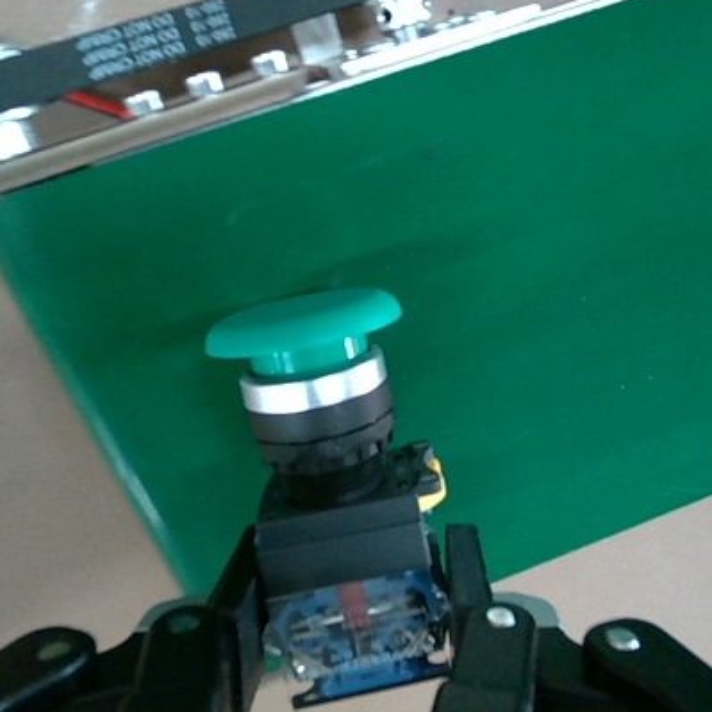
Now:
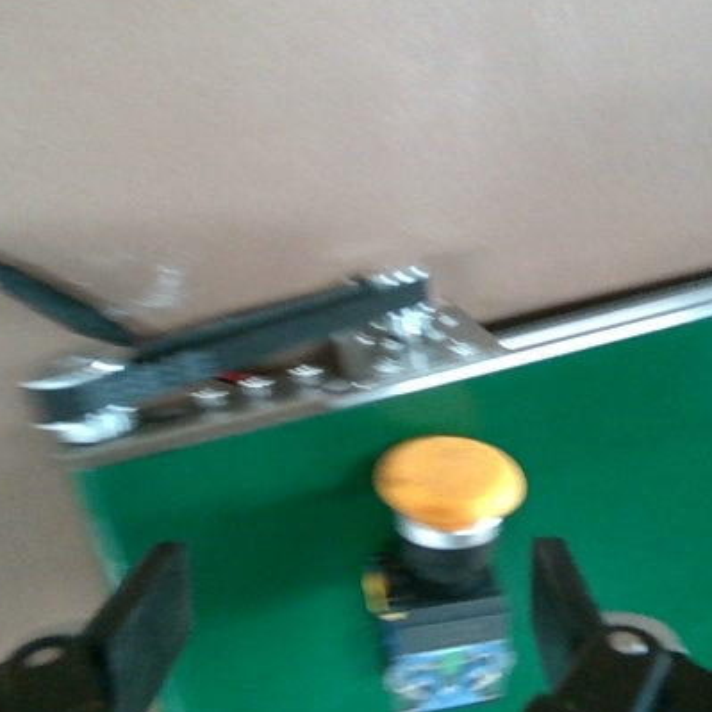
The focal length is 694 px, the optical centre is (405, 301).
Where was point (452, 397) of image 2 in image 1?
[464, 72]
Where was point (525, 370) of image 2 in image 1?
[560, 30]
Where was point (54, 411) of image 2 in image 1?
out of view
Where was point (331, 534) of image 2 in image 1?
[322, 275]
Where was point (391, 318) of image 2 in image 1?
out of view
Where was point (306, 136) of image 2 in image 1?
out of view
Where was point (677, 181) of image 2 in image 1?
out of view
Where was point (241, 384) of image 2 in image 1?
[180, 79]
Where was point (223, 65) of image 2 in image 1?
out of view
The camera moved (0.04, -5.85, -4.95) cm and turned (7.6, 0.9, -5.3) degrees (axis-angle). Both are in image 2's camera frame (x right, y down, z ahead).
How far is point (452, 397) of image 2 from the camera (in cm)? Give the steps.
Same point in image 1: (464, 72)
Lens distortion: small
With the camera's turn undone = (464, 72) rotated by (-7.6, -0.9, 5.3) degrees = (467, 176)
Disparity in y = 176 - 397 = -221 px
Pixels from centre = 176 - 301 = -125 px
Depth = (focal length * move down - pixels from centre * move ahead) / disparity = (694 * (-5.85) - (-125) * (-4.95)) / (-221) = (-4059.9 - 618.75) / (-221) = -4678.65 / (-221) = 21.2 cm
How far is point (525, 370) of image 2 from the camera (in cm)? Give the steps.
Same point in image 1: (560, 30)
Lens distortion: small
With the camera's turn undone = (560, 30) rotated by (-7.6, -0.9, 5.3) degrees = (562, 146)
Disparity in y = 146 - 370 = -224 px
Pixels from centre = 146 - 301 = -155 px
Depth = (focal length * move down - pixels from centre * move ahead) / disparity = (694 * (-5.85) - (-155) * (-4.95)) / (-224) = (-4059.9 - 767.25) / (-224) = -4827.15 / (-224) = 21.5 cm
